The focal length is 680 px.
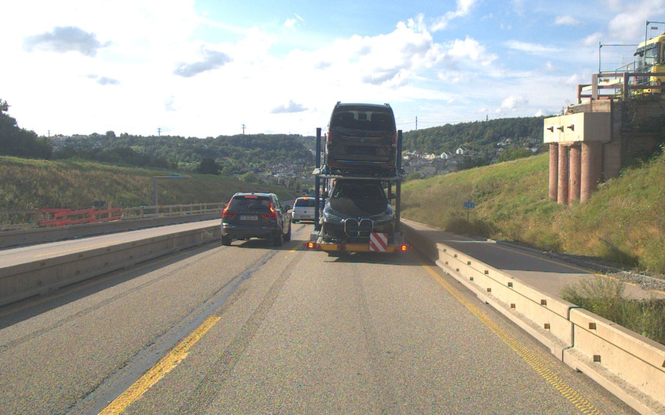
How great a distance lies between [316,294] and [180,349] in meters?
4.21

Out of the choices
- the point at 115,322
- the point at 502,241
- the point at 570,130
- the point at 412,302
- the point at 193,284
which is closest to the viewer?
the point at 115,322

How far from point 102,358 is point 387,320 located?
355cm

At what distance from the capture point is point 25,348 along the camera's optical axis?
6.88m

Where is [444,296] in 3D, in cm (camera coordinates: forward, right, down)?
(1068, 178, 135)

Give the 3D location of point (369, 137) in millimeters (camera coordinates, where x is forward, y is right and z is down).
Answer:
(16789, 923, -1665)

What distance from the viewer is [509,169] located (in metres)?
71.8

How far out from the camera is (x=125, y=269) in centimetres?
1410

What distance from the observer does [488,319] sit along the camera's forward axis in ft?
28.6

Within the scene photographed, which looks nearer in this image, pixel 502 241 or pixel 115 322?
pixel 115 322

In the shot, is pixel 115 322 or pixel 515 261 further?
pixel 515 261

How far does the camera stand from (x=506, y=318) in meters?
8.67

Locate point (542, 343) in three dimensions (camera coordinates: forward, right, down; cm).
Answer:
(717, 224, 139)

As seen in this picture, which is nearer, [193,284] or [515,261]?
[193,284]

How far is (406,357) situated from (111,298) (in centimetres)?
539

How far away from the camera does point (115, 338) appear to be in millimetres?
7288

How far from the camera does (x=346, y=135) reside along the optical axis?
1690cm

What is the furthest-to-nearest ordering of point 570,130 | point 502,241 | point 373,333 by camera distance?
1. point 570,130
2. point 502,241
3. point 373,333

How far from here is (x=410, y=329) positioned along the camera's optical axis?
8088mm

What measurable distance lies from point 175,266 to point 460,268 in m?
6.21

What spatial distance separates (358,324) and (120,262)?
7521 mm

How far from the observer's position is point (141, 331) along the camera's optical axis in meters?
7.73

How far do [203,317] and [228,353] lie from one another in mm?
1927
